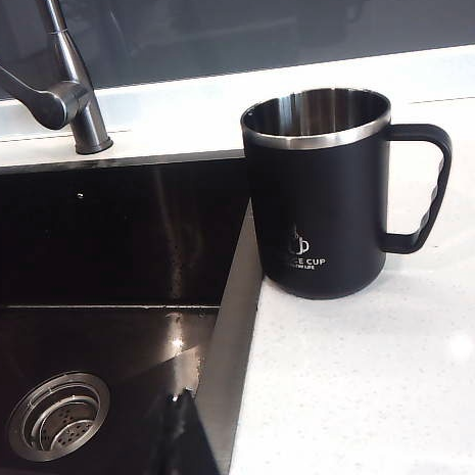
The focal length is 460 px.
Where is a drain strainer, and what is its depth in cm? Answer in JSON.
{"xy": [59, 415], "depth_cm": 45.3}
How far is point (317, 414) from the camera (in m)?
0.226
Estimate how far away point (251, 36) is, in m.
0.573
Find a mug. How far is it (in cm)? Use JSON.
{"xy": [322, 189], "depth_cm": 25.2}
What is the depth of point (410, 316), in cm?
27.0
